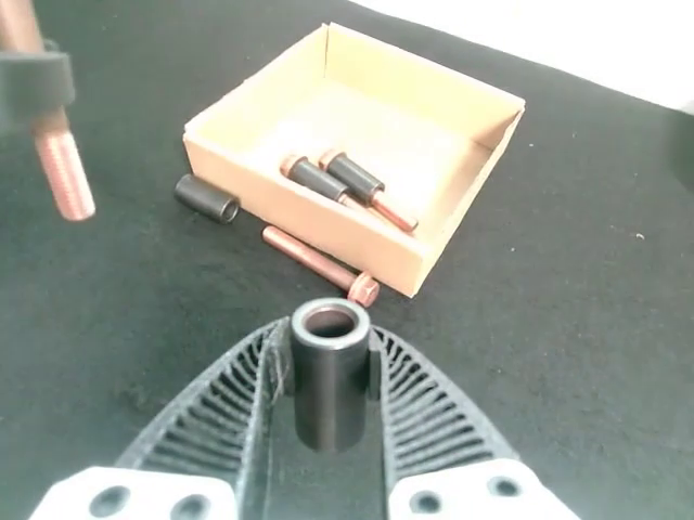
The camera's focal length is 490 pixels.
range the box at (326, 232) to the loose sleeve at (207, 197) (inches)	3
